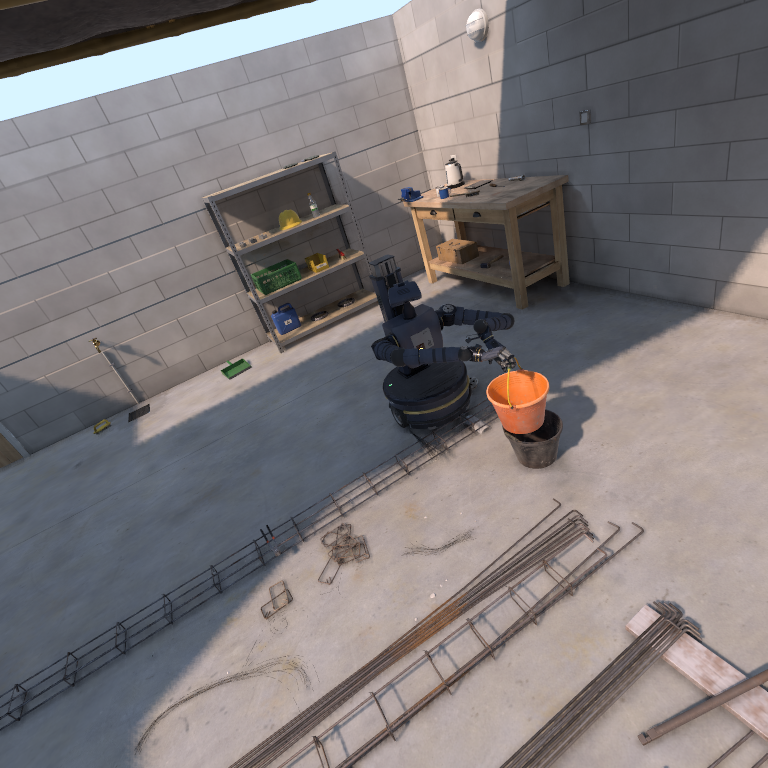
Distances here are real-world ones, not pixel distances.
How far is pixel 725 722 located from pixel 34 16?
318.1 cm

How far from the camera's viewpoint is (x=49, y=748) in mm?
1721

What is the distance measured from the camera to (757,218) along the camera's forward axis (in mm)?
2444

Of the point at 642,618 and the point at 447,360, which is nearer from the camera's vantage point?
the point at 642,618

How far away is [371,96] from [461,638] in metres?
4.671

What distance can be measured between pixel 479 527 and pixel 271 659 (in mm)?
1016

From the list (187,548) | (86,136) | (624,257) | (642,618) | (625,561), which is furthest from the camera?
(86,136)

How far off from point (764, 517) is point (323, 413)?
8.000 feet

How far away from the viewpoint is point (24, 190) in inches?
135.02

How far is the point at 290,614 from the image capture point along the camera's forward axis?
75.12 inches

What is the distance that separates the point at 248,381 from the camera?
13.252 feet

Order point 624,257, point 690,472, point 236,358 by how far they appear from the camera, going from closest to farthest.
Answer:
point 690,472 < point 624,257 < point 236,358

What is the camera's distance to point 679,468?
1.957 m

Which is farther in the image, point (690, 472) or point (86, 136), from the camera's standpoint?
point (86, 136)

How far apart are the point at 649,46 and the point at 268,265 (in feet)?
11.108

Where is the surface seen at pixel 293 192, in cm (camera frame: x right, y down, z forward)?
(-88.6, -187.5, 433.2)

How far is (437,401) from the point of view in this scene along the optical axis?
2543 mm

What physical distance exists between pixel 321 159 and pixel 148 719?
397.7cm

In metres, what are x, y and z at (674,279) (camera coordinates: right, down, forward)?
(1.984, -0.714, 3.021)

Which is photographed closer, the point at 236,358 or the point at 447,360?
the point at 447,360

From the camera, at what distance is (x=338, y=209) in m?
4.189

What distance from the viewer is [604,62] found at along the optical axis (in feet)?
9.022

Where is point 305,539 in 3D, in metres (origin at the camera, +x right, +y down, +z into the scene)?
(-0.398, 0.788, 2.242)
